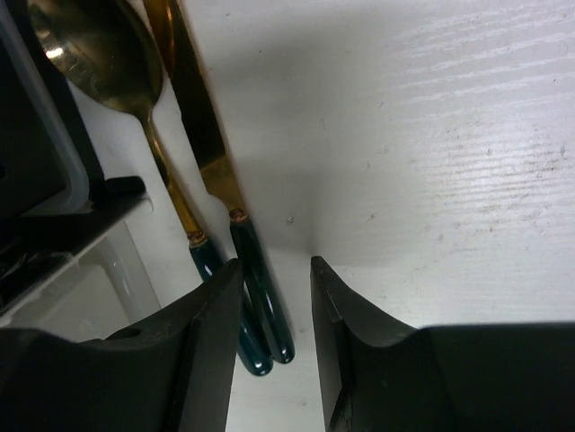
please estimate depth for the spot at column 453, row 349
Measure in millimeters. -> Around 32 mm
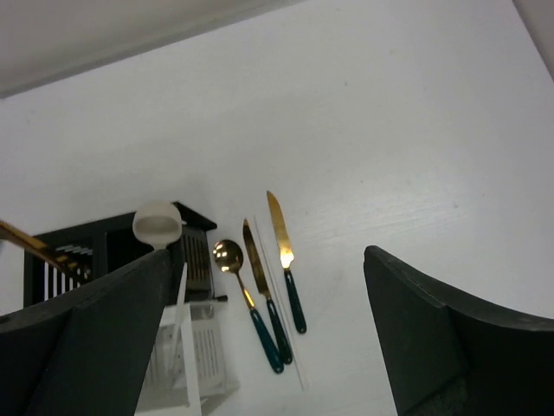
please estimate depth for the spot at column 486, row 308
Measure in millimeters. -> Around 79 mm
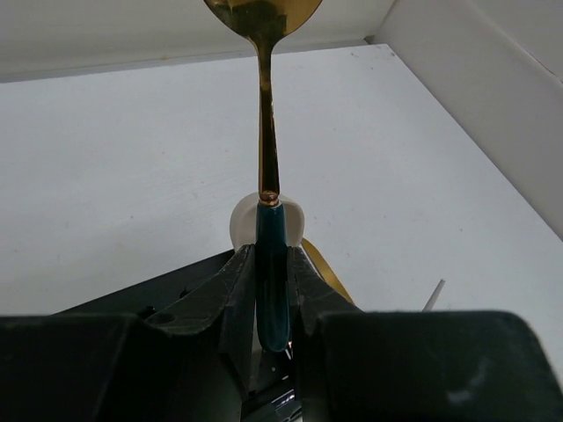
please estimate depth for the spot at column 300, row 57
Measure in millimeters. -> Around 578 mm
